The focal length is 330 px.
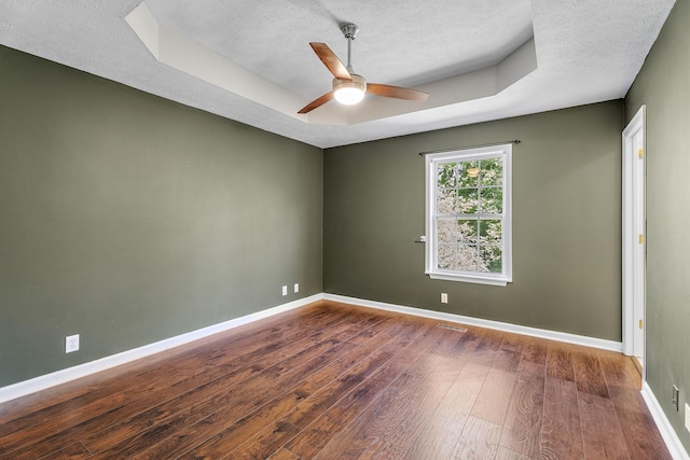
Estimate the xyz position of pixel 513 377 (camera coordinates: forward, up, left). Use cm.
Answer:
(273, -123, -140)

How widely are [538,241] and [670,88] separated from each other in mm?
2015

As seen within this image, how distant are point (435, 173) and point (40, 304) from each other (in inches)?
169

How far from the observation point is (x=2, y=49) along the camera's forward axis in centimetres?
236

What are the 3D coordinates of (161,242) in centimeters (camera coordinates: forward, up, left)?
(334, -13, 187)

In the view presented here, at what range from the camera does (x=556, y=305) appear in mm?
3613

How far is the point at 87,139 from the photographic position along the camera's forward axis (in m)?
2.81

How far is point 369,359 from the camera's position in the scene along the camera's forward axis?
312 centimetres

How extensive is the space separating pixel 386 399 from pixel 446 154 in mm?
3128

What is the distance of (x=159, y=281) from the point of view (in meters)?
3.32

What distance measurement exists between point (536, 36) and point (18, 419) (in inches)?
168

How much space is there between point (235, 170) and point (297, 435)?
10.1ft

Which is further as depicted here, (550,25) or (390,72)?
(390,72)

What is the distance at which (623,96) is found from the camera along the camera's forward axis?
322cm

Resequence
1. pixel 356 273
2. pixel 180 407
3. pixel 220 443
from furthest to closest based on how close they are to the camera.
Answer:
pixel 356 273 → pixel 180 407 → pixel 220 443

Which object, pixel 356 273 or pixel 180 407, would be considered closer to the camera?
pixel 180 407

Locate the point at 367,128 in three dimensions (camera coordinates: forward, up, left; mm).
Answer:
(4340, 1338, -292)

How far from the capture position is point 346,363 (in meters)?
3.03

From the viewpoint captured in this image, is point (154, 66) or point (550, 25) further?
point (154, 66)

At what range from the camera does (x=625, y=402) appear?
2350mm

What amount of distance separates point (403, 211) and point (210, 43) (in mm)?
3041

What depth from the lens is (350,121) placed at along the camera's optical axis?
166 inches

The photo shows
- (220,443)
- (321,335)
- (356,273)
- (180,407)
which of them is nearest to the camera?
(220,443)
